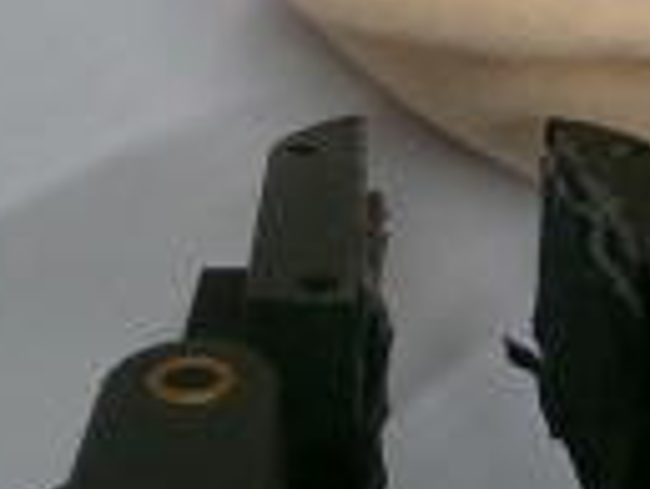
When the spot at pixel x=209, y=410 and the spot at pixel x=158, y=269 are compared by distance to the camera, the closer is the spot at pixel x=209, y=410.
The spot at pixel x=209, y=410 lies at a distance from the spot at pixel x=158, y=269 of about 0.05 metres.
Going straight from the spot at pixel x=536, y=88 to the spot at pixel x=143, y=224 covers 0.05 metres.
The camera is separated from the spot at pixel x=536, y=481 by 0.12 metres.
The spot at pixel x=143, y=224 is at a depth of 0.12 metres.
The distance between the camera and the spot at pixel x=496, y=123 comes out to 0.12 metres.
Between the spot at pixel x=536, y=481 and the spot at pixel x=78, y=17, the distance is 0.07 metres.
